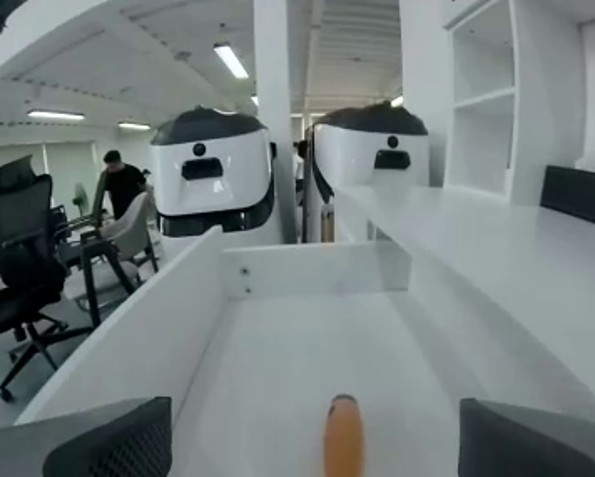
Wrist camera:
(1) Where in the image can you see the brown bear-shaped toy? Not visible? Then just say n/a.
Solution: n/a
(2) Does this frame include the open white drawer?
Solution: Yes
